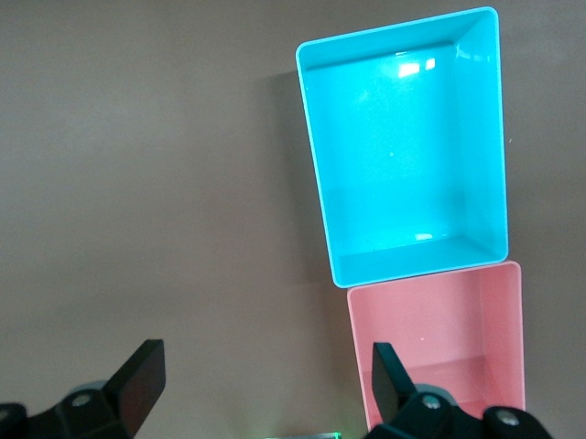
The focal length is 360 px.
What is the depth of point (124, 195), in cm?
56.5
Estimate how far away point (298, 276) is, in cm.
59.1
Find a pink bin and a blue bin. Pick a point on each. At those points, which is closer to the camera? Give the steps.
Pink bin: pixel (452, 326), depth ≈ 60.7 cm
Blue bin: pixel (401, 98), depth ≈ 52.3 cm
Comparison: 52.3 < 60.7
Answer: blue bin
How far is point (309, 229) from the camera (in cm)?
57.2
